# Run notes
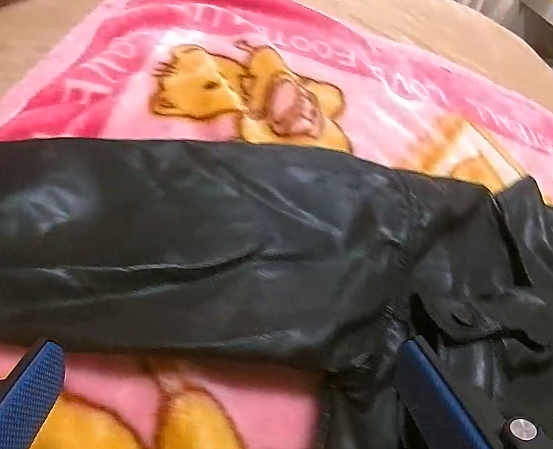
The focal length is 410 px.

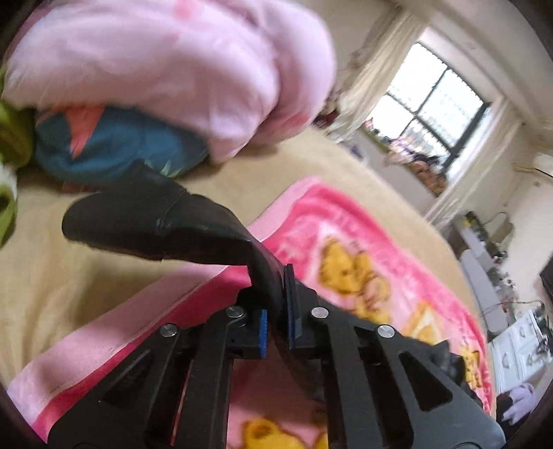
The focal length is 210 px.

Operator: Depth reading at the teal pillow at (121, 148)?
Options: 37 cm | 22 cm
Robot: 22 cm
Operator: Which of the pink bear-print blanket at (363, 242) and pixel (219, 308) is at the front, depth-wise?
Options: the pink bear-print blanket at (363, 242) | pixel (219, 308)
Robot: pixel (219, 308)
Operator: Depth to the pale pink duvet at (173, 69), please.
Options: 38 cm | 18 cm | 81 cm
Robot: 18 cm
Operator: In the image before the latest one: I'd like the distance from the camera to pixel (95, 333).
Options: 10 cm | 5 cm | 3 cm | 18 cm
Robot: 18 cm
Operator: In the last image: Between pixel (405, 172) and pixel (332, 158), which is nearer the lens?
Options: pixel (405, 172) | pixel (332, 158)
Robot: pixel (332, 158)
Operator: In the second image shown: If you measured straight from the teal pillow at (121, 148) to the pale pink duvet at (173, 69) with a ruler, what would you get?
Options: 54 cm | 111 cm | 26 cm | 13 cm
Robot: 13 cm
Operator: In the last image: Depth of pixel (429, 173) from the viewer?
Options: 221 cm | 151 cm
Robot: 221 cm
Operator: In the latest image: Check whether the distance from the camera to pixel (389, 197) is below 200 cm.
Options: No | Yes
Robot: Yes
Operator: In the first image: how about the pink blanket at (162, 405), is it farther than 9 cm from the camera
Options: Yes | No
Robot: Yes
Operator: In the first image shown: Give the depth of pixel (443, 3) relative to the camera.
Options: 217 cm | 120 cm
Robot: 120 cm
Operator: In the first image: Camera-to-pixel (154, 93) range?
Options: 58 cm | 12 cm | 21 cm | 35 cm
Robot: 35 cm
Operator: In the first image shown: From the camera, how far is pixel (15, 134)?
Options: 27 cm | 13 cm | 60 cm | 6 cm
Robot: 27 cm
